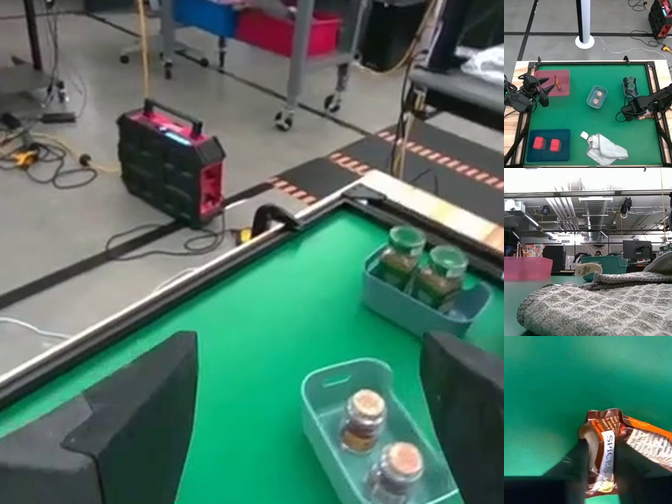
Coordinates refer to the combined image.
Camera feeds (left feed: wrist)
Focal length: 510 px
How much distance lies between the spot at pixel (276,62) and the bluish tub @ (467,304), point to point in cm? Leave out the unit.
409
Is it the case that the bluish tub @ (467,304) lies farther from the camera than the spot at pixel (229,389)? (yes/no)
yes
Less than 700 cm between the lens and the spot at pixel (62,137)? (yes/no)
yes
